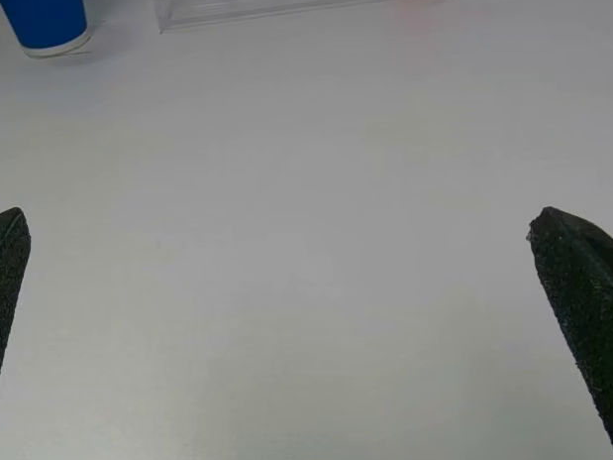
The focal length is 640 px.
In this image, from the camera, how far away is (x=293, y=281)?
297mm

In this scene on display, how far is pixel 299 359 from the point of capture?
0.26 meters

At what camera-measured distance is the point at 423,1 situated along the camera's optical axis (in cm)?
52.9

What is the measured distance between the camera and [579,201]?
32.6cm

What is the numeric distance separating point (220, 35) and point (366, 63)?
0.434 feet

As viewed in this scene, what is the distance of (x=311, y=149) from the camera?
37.8cm

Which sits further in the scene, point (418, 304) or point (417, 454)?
point (418, 304)

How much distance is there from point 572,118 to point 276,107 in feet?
0.57

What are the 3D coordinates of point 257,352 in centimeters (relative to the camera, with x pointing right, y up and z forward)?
(-2.1, -5.1, 26.6)

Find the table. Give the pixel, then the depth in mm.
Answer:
(249, 287), 295 mm

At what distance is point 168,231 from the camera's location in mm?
329

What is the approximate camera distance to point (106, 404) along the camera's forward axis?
0.819 feet

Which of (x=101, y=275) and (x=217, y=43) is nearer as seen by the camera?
(x=101, y=275)

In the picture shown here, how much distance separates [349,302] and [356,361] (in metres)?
0.03

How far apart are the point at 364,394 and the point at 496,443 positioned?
0.05 m

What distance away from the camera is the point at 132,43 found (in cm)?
52.1

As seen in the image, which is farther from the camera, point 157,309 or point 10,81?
point 10,81

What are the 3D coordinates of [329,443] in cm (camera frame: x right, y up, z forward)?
(0.8, -7.8, 23.3)
